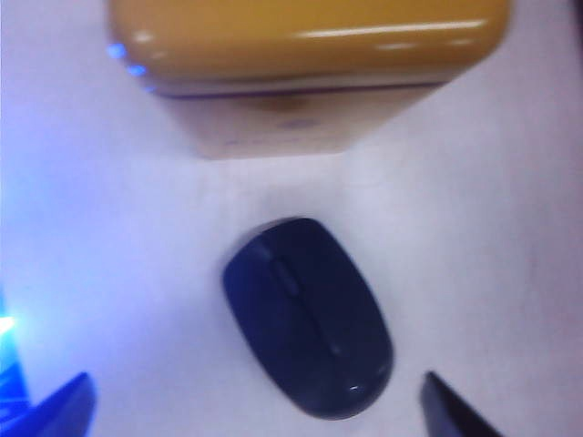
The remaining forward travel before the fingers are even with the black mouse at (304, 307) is 8 centimetres.
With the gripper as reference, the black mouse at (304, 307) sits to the right.
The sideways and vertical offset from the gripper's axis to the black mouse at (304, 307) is 1 centimetre right and 5 centimetres down.
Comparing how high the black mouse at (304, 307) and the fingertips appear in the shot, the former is higher.
